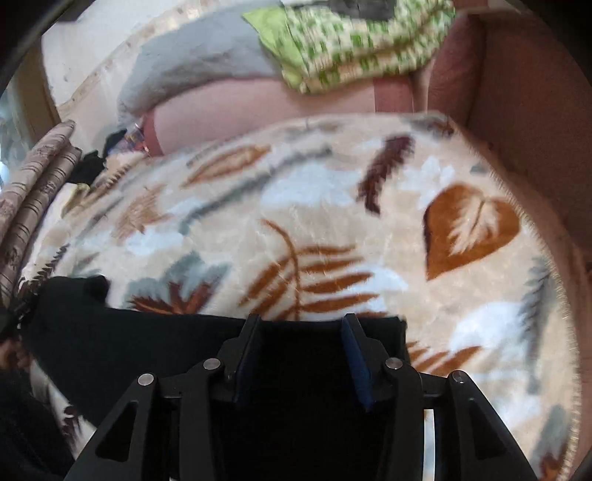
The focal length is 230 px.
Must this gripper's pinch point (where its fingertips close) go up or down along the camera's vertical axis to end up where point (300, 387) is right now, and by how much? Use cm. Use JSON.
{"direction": "down", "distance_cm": 3.0}

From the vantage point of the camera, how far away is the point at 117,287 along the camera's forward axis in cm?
21.0

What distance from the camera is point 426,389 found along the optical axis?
0.06 metres

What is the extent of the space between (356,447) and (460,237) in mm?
188

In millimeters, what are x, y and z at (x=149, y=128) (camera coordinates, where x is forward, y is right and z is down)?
(527, -476, -430)

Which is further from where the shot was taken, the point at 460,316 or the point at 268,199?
the point at 268,199

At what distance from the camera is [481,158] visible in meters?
0.25

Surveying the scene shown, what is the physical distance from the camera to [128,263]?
23.1 cm

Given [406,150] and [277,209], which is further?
[406,150]

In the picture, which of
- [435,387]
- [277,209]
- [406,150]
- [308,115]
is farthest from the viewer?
[308,115]

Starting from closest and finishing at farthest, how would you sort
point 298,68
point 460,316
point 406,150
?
point 460,316, point 406,150, point 298,68

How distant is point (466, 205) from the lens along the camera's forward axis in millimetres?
194

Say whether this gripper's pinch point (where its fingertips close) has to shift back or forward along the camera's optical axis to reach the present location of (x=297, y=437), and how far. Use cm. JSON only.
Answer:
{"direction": "back", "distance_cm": 3.7}

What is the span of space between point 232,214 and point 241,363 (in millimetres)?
200

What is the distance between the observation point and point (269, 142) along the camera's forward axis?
1.257 feet

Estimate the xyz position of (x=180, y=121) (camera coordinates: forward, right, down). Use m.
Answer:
(0.499, -0.336, -0.402)

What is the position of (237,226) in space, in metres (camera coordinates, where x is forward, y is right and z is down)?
(0.230, -0.062, -0.037)

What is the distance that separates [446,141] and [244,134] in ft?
1.38

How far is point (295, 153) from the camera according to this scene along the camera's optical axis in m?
0.30

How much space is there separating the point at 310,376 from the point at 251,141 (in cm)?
44.1

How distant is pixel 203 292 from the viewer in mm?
183

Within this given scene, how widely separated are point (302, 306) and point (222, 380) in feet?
0.29

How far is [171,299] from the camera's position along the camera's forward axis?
0.606 ft

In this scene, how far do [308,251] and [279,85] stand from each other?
18.82 inches

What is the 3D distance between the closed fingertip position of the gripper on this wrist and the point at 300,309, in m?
0.02

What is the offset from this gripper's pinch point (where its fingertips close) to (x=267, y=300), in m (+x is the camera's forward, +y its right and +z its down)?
(0.019, -0.021, -0.011)

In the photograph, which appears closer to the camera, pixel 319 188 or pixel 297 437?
pixel 297 437
